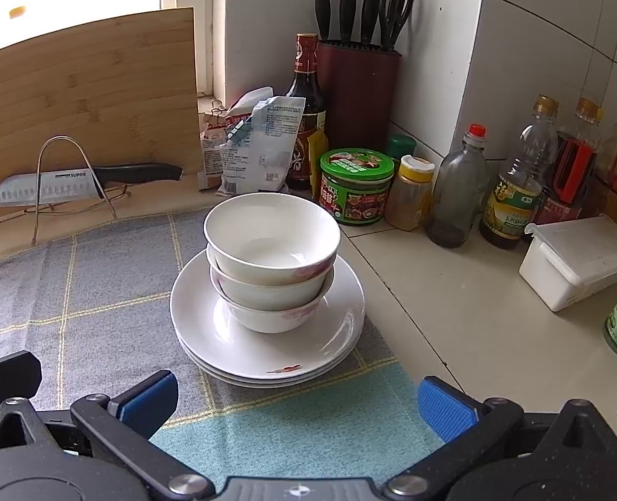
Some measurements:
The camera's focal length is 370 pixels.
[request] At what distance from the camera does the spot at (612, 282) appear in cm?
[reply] 45.7
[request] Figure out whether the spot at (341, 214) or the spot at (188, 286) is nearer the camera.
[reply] spot at (188, 286)
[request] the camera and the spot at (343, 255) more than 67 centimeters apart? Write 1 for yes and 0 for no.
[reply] 0
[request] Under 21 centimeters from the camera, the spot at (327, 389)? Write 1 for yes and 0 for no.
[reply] 0
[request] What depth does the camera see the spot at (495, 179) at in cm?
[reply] 50.6
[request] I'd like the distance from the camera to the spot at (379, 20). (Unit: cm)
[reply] 51.5
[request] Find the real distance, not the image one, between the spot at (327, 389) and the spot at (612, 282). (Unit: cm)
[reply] 50.8
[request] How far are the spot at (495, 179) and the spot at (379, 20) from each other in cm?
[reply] 31.1
